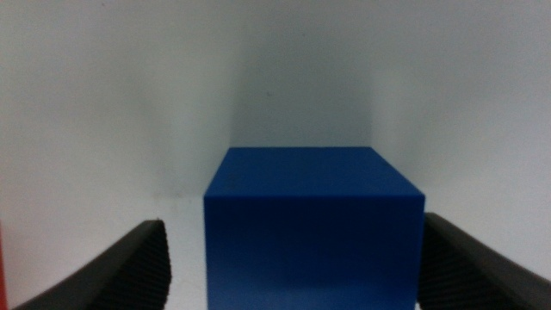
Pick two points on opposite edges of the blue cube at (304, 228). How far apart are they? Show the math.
Physical size ≈ 5.7 cm
Edge pixels: (205, 228), (423, 228)
Size in the image = 423 - 205 = 218 px
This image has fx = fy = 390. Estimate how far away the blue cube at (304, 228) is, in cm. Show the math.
Distance = focal length × physical size / size in the image = 390 × 5.7 / 218 = 10.2 cm
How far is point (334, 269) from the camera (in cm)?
10.2
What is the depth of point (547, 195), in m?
0.14
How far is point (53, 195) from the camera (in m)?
0.13
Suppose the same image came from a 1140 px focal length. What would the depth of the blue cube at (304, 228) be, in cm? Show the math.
Distance = focal length × physical size / size in the image = 1140 × 5.7 / 218 = 29.8 cm
